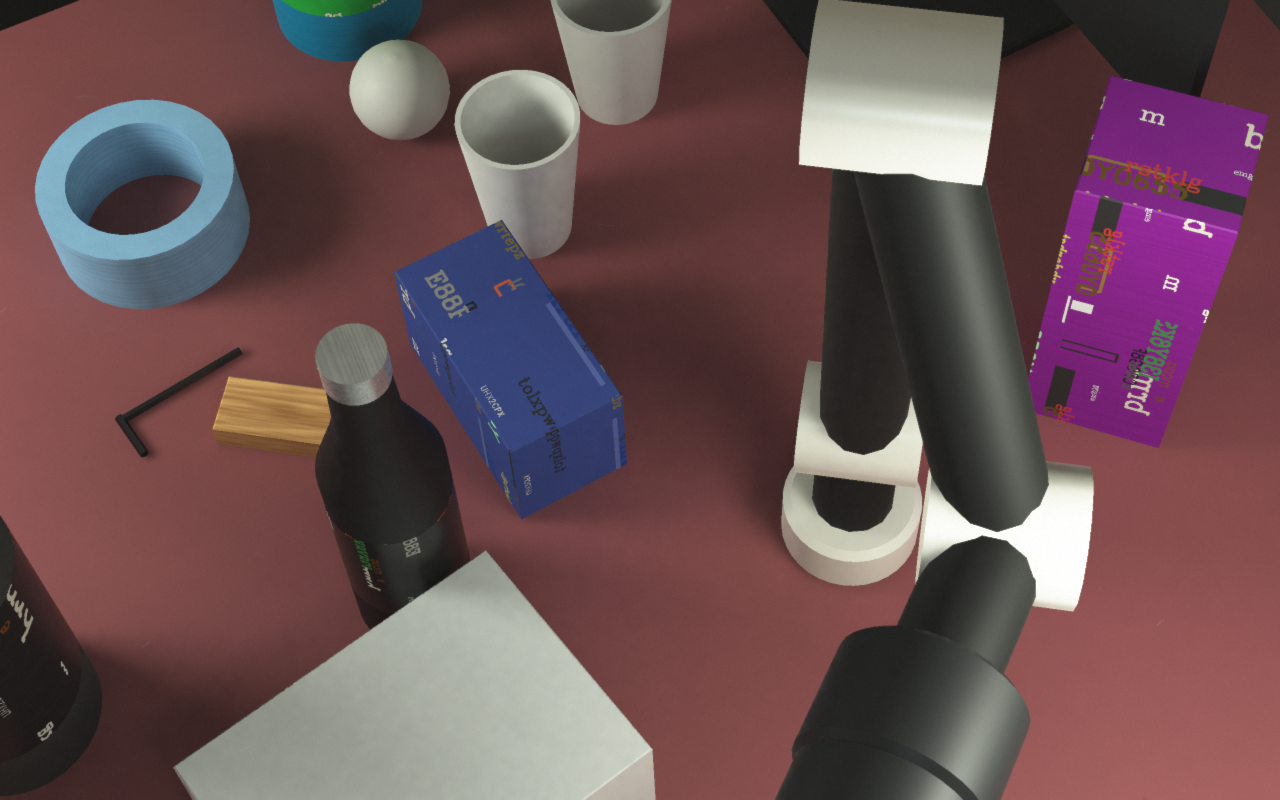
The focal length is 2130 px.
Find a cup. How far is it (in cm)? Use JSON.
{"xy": [521, 135], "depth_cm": 116.8}
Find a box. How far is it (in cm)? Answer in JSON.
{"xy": [513, 368], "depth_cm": 106.6}
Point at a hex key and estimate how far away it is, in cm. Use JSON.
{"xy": [165, 395], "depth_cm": 114.3}
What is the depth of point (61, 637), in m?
0.99
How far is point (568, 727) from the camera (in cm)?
96.3
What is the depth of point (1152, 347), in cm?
104.0
